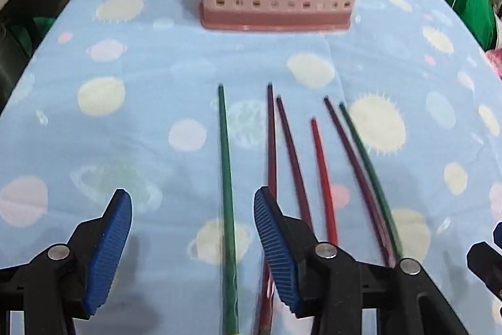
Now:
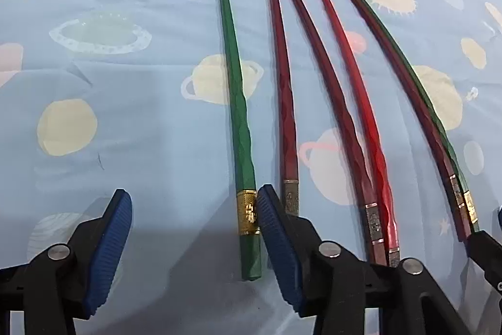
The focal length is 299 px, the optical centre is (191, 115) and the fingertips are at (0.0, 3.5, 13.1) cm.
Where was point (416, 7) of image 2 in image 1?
[406, 141]
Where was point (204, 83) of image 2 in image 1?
[205, 246]
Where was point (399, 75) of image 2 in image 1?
[374, 223]
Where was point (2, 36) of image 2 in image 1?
[25, 166]
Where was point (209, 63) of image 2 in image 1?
[209, 227]
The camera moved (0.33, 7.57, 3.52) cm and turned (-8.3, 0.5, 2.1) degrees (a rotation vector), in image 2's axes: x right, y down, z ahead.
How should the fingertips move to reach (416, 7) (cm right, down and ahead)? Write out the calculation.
In image 1: (406, 141)
Lens distortion: too large to triangulate
Estimated depth: about 18.9 cm
Right of the camera: about 19.3 cm
Down from the camera: about -9.2 cm
From the fingertips = (right, down, depth) - fingertips = (19.3, -9.2, 18.9) - (0.0, 3.5, 13.1) = (19.3, -12.7, 5.8) cm
Between the fingers? no
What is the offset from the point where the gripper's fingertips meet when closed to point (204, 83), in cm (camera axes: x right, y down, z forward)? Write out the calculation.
In image 1: (205, 246)
Lens distortion: too large to triangulate
Estimated depth: about 15.9 cm
Right of the camera = (x - centre x) * depth / focal length = (204 - 191) * 15.9 / 299 = 0.7 cm
Down from the camera = (y - centre y) * depth / focal length = (83 - 115) * 15.9 / 299 = -1.7 cm
From the fingertips = (right, down, depth) - fingertips = (0.7, -1.7, 15.9) - (0.0, 3.5, 13.1) = (0.7, -5.2, 2.8) cm
Between the fingers? no
